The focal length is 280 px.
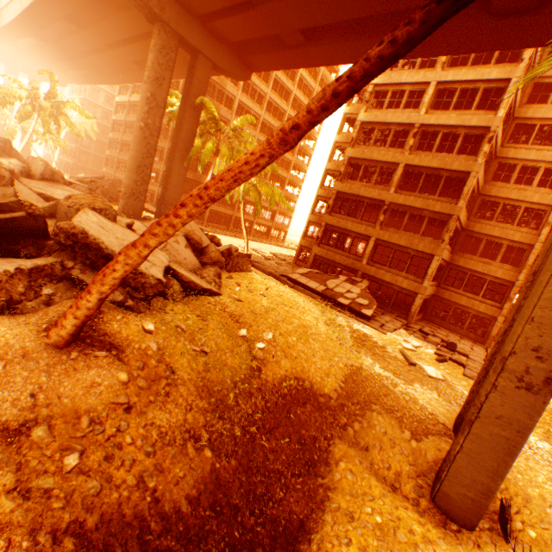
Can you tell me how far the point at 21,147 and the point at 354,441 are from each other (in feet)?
147

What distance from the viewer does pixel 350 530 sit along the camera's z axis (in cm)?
657

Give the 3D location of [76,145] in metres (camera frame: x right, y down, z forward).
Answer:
(-40.56, -26.54, 56.06)

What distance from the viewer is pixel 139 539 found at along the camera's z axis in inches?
170

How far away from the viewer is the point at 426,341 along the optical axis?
60.5 feet

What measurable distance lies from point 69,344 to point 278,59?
78.0 ft

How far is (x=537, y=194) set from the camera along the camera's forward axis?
67.5ft

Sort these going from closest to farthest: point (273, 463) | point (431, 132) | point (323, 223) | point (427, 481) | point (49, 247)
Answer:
point (273, 463) < point (49, 247) < point (427, 481) < point (431, 132) < point (323, 223)

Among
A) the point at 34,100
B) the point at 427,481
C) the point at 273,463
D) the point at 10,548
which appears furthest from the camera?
the point at 34,100

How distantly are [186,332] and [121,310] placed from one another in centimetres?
174

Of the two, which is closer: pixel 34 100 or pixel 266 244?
pixel 34 100

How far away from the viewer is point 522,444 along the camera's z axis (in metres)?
7.04

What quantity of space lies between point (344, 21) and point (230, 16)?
25.4 feet

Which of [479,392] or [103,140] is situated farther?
[103,140]

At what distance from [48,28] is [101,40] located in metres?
11.7

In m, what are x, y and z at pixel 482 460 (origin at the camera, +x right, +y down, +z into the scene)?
(5.50, 4.90, 7.34)

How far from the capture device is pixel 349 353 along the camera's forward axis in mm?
12703

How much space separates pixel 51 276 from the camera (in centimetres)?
676

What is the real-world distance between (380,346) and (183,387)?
473 inches

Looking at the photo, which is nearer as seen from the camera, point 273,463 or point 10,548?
point 10,548

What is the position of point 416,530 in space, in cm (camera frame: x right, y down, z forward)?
(365, 664, 720)

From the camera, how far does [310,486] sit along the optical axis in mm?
7453

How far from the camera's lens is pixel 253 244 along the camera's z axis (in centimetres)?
3778
